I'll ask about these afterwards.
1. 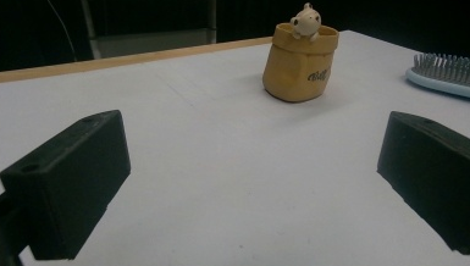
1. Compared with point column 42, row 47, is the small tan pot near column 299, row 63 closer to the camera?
yes
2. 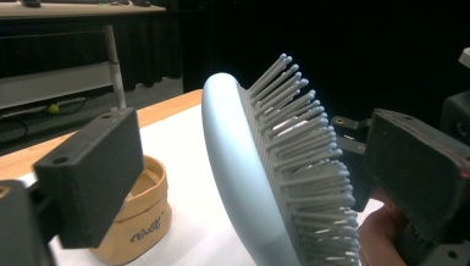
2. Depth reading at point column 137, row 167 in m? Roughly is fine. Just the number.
0.10
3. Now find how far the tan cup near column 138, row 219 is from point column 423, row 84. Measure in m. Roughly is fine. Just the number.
1.08
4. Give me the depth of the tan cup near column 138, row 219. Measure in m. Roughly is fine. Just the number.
0.24
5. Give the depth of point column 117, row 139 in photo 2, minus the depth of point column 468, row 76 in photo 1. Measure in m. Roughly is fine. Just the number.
-0.29
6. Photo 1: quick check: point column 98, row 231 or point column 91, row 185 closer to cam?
point column 91, row 185
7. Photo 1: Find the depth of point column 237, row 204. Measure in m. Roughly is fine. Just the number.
0.19
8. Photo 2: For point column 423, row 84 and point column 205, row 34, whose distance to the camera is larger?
point column 205, row 34
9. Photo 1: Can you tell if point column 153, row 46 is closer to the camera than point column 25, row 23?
no
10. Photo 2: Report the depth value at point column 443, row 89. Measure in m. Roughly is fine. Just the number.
0.91
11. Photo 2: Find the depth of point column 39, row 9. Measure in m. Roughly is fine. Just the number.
1.04
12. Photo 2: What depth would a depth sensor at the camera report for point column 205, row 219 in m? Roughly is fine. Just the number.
0.31
